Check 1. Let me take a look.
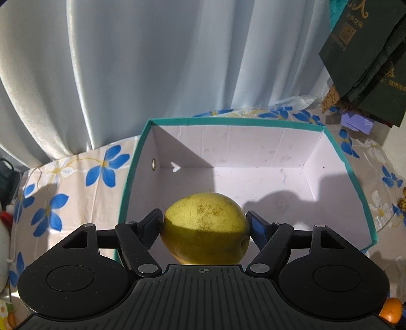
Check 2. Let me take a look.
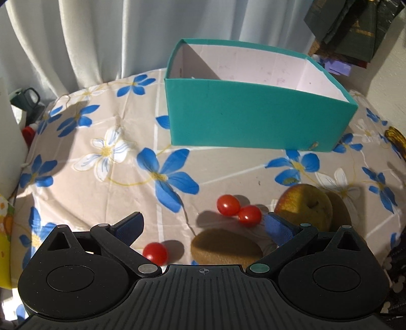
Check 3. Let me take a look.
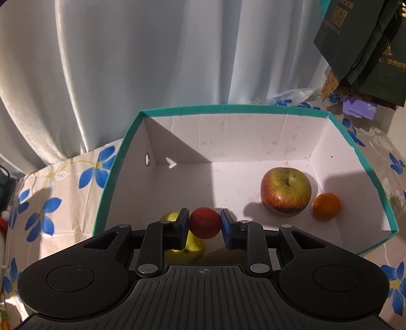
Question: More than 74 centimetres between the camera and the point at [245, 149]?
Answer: No.

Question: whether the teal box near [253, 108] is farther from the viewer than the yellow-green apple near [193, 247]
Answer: Yes.

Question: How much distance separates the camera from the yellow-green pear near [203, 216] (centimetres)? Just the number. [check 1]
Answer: 11.6

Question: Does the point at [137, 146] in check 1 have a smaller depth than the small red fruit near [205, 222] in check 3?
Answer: No.

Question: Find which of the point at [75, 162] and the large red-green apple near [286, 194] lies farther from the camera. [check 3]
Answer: point at [75, 162]

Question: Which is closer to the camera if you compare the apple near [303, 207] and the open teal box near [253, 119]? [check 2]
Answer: apple

